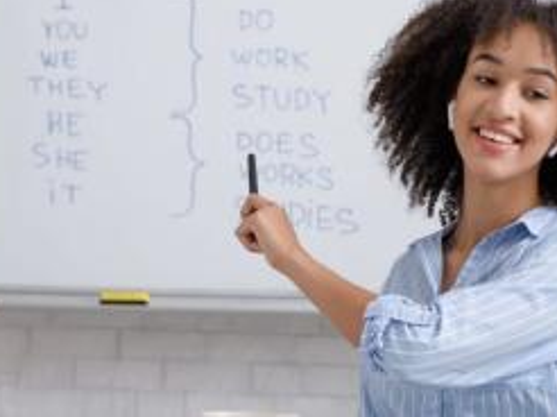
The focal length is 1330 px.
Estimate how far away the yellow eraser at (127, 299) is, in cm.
277.1
